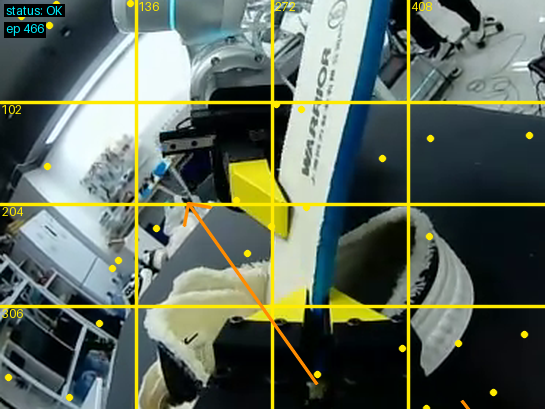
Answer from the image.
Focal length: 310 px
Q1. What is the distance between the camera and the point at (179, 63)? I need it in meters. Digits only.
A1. 4.09

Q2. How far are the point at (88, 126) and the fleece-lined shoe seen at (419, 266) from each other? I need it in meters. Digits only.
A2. 4.91

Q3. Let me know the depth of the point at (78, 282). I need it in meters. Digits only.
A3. 3.33

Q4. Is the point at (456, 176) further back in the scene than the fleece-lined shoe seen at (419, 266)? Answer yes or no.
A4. Yes.

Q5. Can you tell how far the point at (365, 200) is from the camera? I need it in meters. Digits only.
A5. 0.26

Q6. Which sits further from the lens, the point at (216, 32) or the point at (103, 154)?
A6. point at (103, 154)

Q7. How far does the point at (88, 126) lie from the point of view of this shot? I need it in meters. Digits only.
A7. 3.95

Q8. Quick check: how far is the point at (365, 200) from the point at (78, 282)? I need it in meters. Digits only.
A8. 4.15

